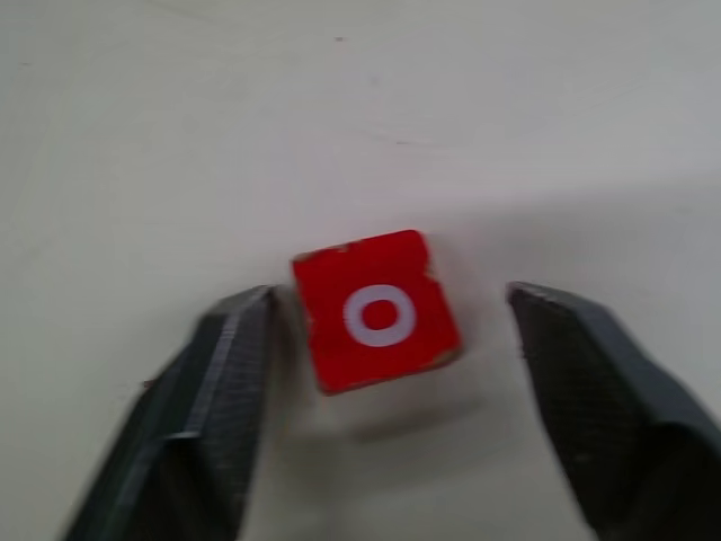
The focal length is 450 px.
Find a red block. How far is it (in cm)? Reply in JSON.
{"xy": [379, 318], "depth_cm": 9.8}
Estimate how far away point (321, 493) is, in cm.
9.4
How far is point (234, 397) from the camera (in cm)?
7.2
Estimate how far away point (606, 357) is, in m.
0.067
